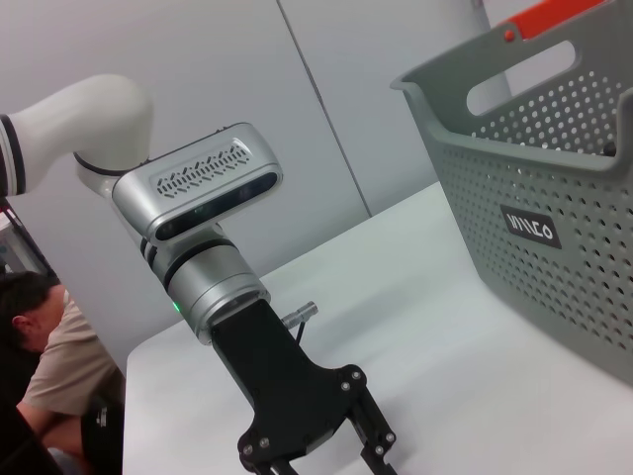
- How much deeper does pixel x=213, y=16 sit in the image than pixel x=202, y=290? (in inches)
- 12.8 inches
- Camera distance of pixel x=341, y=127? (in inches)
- 32.0 inches
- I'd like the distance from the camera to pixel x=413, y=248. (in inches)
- 26.5 inches
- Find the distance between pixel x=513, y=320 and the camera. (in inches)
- 19.0 inches
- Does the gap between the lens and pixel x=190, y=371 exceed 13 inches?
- yes
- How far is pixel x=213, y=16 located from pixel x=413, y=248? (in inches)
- 14.5 inches
